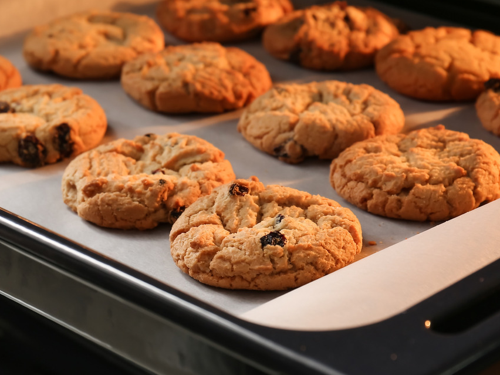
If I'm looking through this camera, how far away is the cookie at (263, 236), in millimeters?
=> 582
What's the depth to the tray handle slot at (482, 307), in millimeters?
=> 493
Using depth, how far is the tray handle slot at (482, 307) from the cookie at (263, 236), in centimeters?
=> 11.8
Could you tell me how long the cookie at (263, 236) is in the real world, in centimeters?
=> 8.4
